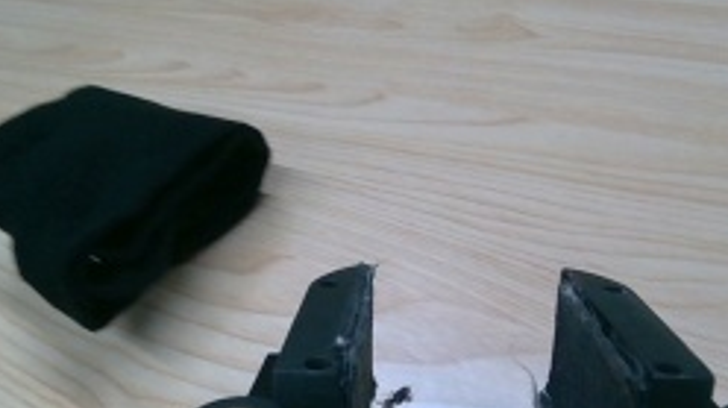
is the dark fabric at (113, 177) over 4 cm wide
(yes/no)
yes
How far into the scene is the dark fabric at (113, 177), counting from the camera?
about 0.200 m
